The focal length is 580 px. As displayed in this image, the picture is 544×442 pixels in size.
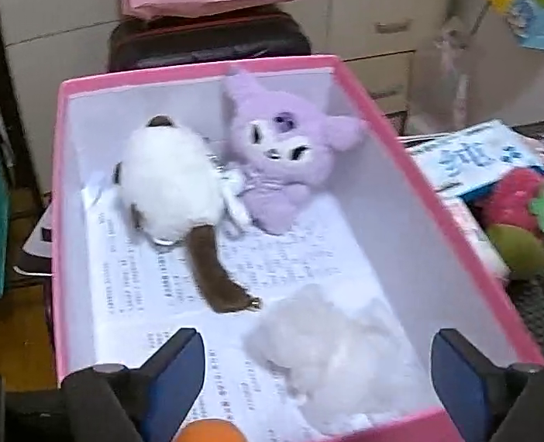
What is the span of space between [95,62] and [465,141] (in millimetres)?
855

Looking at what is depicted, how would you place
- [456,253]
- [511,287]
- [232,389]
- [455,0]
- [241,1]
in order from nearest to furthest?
[456,253] < [232,389] < [511,287] < [241,1] < [455,0]

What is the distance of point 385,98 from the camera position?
1494 millimetres

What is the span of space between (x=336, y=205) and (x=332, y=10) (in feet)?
3.003

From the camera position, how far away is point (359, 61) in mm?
1382

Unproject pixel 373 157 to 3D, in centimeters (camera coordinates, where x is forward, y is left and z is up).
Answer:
(38.2, -6.8, 4.2)

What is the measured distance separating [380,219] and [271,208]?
0.082m

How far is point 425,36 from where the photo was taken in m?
1.384

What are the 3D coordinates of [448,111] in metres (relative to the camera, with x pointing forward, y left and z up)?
(1.386, -0.440, 0.275)

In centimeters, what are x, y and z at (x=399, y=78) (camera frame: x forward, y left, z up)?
(146.8, -33.4, 37.5)

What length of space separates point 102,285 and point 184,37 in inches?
27.06

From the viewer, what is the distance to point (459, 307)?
298 mm

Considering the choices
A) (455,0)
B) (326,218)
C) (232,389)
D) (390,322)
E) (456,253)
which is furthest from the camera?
(455,0)

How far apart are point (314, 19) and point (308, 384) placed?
1.080 meters

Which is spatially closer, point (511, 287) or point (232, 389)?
point (232, 389)

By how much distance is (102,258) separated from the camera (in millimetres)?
408

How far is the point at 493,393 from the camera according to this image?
3.97 inches

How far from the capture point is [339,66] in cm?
41.7

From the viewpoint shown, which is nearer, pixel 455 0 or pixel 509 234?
pixel 509 234

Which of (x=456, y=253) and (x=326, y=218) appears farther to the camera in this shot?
(x=326, y=218)

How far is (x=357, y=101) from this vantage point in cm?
39.2

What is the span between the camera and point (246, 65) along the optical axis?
412 millimetres

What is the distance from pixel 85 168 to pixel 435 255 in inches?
10.61
